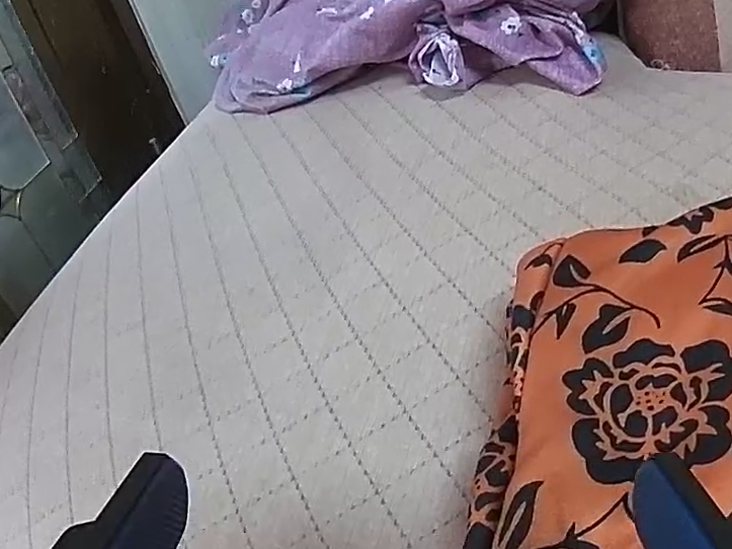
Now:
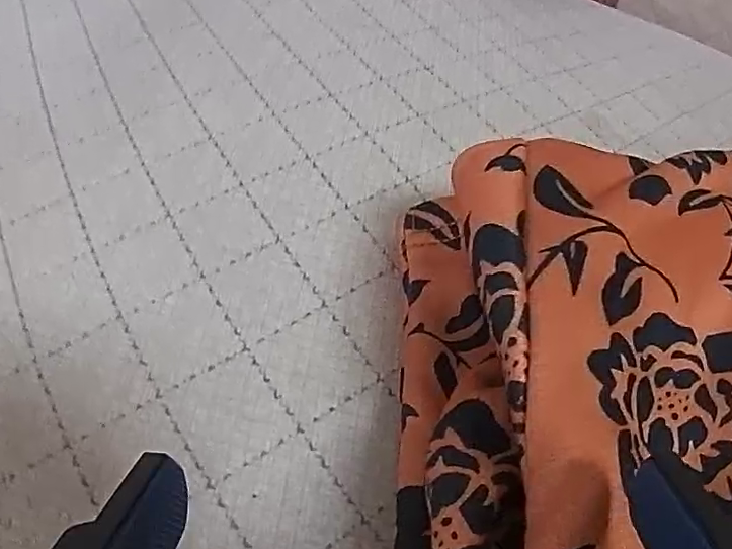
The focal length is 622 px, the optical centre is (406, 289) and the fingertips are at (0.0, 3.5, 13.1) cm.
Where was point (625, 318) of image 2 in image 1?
[605, 347]
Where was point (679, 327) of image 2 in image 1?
[660, 345]
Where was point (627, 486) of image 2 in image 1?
[589, 454]
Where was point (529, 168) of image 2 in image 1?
[554, 260]
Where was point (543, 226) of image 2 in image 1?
[550, 298]
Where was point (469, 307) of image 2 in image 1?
[511, 357]
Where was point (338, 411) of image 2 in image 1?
[461, 442]
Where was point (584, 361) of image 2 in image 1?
[559, 377]
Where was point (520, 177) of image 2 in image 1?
[547, 268]
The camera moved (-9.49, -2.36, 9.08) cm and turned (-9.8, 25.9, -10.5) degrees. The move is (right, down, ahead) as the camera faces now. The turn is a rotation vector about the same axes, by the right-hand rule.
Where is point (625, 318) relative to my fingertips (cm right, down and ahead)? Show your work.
Same point in image 1: (605, 347)
Lens distortion: small
Corrected for the turn = (605, 347) rotated by (9.8, -25.9, 10.5) degrees = (314, 247)
Shift in x = 314 − 625 = -311 px
Pixels from centre = 314 − 406 = -92 px
Depth = (focal length × move right − pixels from centre × move ahead) / shift = (622 × (-9.49) − (-92) × 9.08) / (-311) = (-5902.78 − (-835.36)) / (-311) = -5067.42 / (-311) = 16.3 cm
Right of the camera ≈ 6.0 cm
Down from the camera ≈ 0.8 cm
Offset = (right, down, depth) − fingertips = (6.0, 0.8, 16.3) − (0.0, 3.5, 13.1) = (6.0, -2.7, 3.2) cm
Between the fingers? no
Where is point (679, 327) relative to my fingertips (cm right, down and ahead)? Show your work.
Same point in image 1: (660, 345)
Lens distortion: large, but it has little effect on this depth
Corrected for the turn = (660, 345) rotated by (9.8, -25.9, 10.5) degrees = (363, 254)
Shift in x = 363 − 679 = -316 px
Pixels from centre = 363 − 406 = -43 px
Depth = (focal length × move right − pixels from centre × move ahead) / shift = (622 × (-9.49) − (-43) × 9.08) / (-316) = (-5902.78 − (-390.44)) / (-316) = -5512.34 / (-316) = 17.4 cm
Right of the camera ≈ 8.2 cm
Down from the camera ≈ 1.2 cm
Offset = (right, down, depth) − fingertips = (8.2, 1.2, 17.4) − (0.0, 3.5, 13.1) = (8.2, -2.3, 4.3) cm
Between the fingers? no
